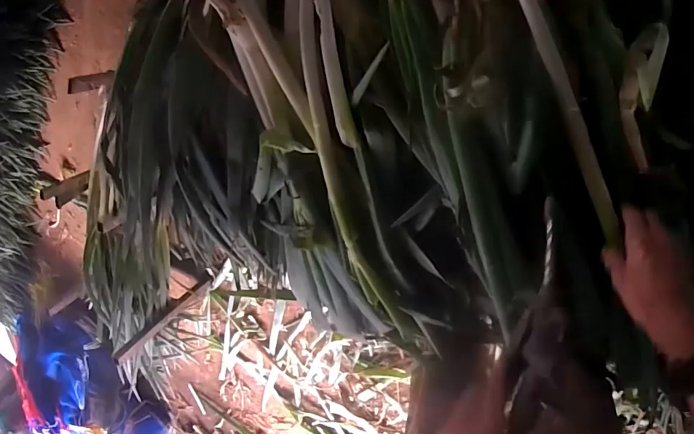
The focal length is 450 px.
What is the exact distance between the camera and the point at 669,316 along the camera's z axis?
1.123 feet

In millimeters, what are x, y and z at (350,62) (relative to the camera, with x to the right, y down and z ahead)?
(-4, -193, 544)

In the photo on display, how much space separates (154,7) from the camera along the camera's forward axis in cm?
60.3

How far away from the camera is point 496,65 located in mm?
445

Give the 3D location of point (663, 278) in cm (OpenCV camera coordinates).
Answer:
(30.4, 6.0, 35.4)

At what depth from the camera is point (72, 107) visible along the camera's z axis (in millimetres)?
1484

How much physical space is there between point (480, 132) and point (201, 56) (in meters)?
0.43

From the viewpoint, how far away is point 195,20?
591mm

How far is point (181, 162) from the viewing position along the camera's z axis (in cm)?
69.8

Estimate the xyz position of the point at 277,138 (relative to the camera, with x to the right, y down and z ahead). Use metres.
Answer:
(-0.099, -0.106, 0.606)

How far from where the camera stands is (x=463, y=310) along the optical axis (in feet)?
2.26

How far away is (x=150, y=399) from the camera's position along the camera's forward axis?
5.907 ft

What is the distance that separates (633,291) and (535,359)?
0.13m

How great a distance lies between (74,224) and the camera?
168.9 cm
